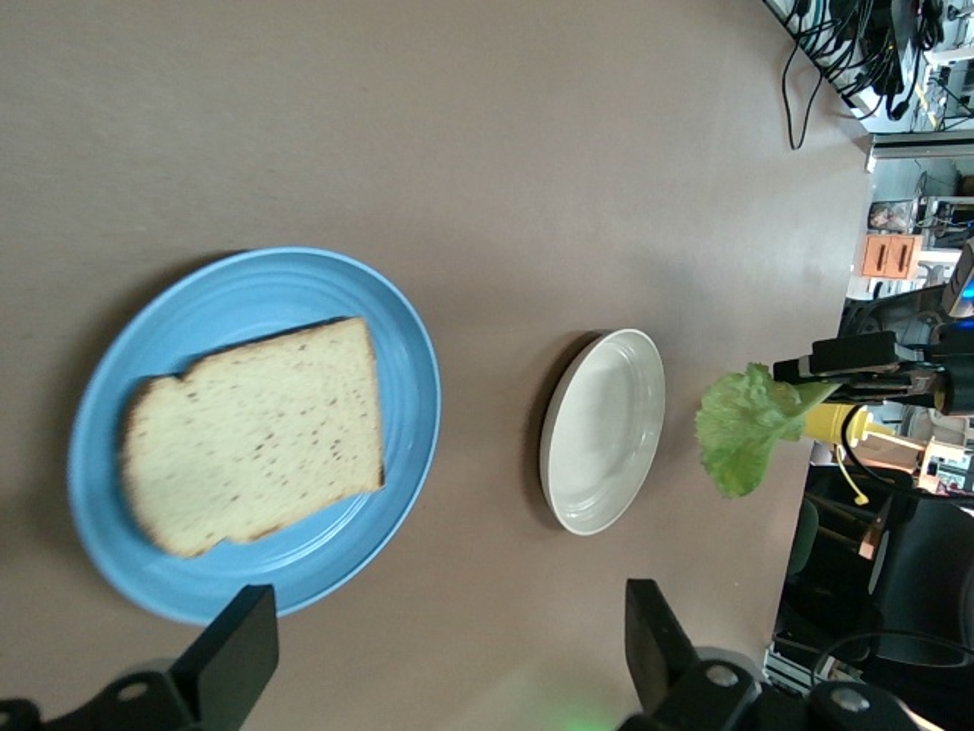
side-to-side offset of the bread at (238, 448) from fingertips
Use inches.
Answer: 4.6 inches to the left
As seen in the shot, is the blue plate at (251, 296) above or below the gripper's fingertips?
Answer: above
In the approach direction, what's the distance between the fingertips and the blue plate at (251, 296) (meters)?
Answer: 0.138 meters
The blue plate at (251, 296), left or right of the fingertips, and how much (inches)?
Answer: 4.3 inches to the left
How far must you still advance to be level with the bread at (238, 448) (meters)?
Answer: 0.132 meters
